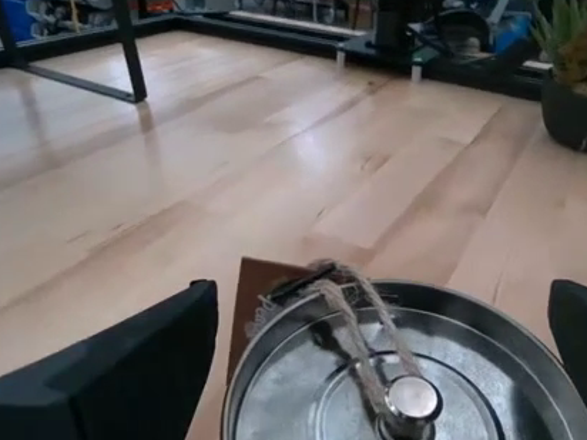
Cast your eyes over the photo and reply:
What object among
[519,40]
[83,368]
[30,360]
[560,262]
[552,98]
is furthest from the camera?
[519,40]

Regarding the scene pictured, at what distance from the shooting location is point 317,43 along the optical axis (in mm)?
637

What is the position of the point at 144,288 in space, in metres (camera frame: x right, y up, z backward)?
(-0.079, -0.037, -0.257)

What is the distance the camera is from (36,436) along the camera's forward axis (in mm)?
56

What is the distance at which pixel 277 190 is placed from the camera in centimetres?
34.2

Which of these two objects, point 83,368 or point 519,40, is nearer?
point 83,368

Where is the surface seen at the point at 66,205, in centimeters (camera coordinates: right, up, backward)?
(-15.0, 0.9, -32.6)

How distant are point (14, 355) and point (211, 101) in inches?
12.86

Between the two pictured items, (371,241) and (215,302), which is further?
(371,241)

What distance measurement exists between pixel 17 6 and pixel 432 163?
13.348ft

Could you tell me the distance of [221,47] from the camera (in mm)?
669

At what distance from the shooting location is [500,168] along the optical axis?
0.369 metres

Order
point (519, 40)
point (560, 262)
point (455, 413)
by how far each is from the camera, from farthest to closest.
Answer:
point (519, 40), point (560, 262), point (455, 413)

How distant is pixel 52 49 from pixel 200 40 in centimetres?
19.3

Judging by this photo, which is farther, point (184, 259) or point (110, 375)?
point (184, 259)

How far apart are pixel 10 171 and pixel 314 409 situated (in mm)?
351

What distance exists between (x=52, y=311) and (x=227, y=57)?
46.5 centimetres

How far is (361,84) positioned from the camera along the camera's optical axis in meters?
0.544

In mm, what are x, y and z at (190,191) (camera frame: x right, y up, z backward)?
(-73, 20, -341)

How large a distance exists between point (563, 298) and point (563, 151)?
0.363m

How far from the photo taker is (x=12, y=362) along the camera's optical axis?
0.724ft

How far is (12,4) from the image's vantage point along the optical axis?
3575mm

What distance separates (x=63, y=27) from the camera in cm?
327.1
